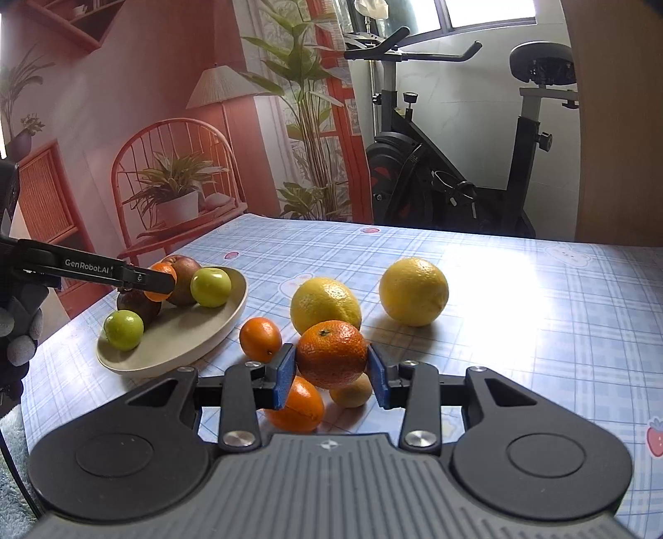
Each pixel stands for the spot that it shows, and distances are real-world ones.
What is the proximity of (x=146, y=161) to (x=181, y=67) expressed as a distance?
12.64 inches

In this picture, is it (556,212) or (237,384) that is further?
(556,212)

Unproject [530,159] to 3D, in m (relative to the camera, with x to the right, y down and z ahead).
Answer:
(0.565, -0.324, 0.691)

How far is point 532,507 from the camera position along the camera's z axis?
3.2 cm

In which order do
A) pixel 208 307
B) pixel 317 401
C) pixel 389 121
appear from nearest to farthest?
pixel 317 401
pixel 208 307
pixel 389 121

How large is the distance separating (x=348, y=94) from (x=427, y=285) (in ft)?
3.467

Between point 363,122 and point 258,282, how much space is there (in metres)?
1.224

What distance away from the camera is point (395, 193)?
1.195 meters

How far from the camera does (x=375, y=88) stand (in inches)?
54.39

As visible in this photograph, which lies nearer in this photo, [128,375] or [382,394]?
[382,394]

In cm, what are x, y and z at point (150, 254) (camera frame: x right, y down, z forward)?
(-57.3, -7.2, 89.9)

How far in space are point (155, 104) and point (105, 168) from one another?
24.8cm

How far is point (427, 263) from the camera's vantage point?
24.5 centimetres

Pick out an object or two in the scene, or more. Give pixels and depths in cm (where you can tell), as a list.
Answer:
- small brown fruit (352, 394): 19.2 cm
- plate (207, 332)
- small green fruit (123, 330): 28.1 cm

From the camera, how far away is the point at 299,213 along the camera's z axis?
1110 mm

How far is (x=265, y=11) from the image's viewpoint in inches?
30.50

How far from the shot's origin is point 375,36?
3.418ft

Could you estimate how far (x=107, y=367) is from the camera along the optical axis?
239 mm
